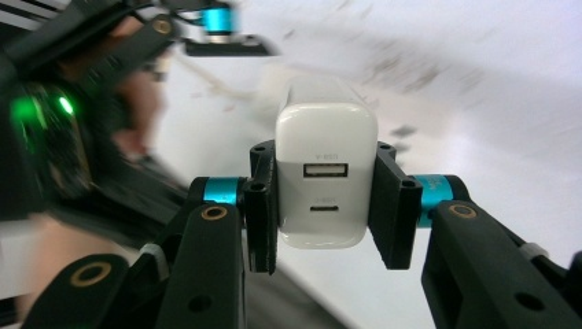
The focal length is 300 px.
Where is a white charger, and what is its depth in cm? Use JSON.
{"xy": [326, 133], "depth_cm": 9.1}
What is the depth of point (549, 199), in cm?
19.2
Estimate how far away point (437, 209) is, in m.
0.074
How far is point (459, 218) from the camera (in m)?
0.070
